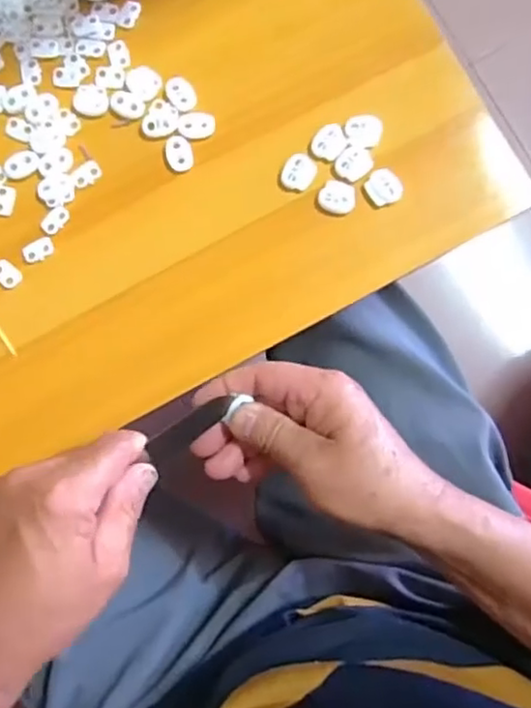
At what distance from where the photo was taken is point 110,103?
0.408m

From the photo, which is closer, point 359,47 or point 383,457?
point 383,457

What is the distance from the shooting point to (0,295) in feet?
1.311

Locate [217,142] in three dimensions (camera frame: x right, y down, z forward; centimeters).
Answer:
(-3.1, -13.5, 40.5)

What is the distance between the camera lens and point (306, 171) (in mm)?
404

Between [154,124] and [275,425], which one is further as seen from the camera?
[154,124]

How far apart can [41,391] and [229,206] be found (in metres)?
0.166

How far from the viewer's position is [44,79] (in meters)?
0.410

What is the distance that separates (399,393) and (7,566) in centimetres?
30.1

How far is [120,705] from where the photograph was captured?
0.458m

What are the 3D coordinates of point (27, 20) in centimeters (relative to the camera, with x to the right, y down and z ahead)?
(-15.5, -21.7, 41.0)

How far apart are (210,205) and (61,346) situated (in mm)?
129

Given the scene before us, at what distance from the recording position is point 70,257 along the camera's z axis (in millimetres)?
402

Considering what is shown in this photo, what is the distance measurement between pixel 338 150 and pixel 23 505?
275mm

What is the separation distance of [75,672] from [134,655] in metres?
0.043

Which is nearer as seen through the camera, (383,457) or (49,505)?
(49,505)

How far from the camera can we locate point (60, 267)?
40.1 centimetres

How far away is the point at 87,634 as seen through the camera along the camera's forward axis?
0.475m

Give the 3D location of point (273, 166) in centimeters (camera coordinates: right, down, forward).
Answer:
(0.5, -11.9, 40.5)

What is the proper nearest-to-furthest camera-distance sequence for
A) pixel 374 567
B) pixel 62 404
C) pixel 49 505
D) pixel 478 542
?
pixel 49 505 → pixel 478 542 → pixel 62 404 → pixel 374 567

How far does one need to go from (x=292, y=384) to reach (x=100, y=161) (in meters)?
0.191

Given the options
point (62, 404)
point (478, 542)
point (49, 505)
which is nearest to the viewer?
point (49, 505)

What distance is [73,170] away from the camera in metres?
0.404
